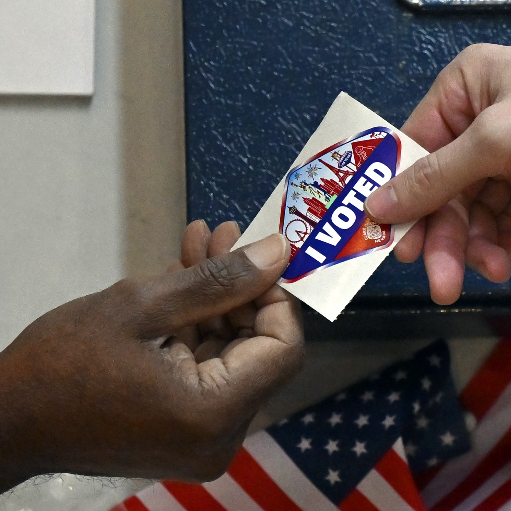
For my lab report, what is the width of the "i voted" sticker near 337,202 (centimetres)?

4.9 centimetres

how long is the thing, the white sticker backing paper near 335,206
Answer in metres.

0.082 metres

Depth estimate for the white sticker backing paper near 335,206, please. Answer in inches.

15.7 inches

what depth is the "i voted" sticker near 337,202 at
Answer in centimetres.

40.0 centimetres

